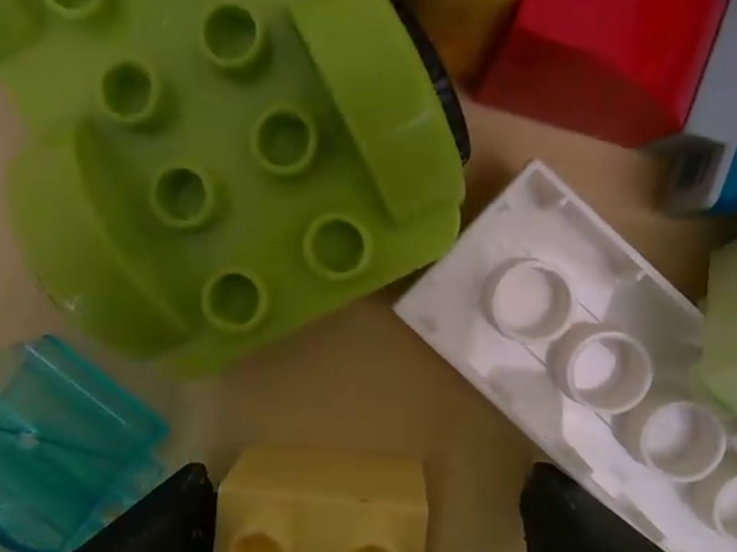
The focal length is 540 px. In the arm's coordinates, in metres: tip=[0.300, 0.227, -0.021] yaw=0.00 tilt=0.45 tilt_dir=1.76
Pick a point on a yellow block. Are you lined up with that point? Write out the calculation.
Yellow block: pixel (318, 529)
Going straight down, the gripper lands at: (365, 494)
Gap right in the image ≈ -0.006 m
Gap up in the image ≈ -0.001 m
Image right, in the arm's axes = (cos(yaw), sin(yaw)) = (cos(0.00), sin(0.00)) = (1.000, 0.000)
Image up, in the arm's axes = (-sin(yaw), cos(yaw)) = (0.000, 1.000)
Move = gap right × image right + gap up × image up = -0.006 × (1.000, 0.000) + (-0.001) × (0.000, 1.000) = (-0.006, -0.001) m
Target = tip + move = (0.300, 0.227) + (-0.006, -0.001) = (0.294, 0.226) m
Length of the move = √((-0.006)² + (-0.001)²) = 0.006 m
Lined up (within 0.02 m)? 0.006 < 0.02, so yes
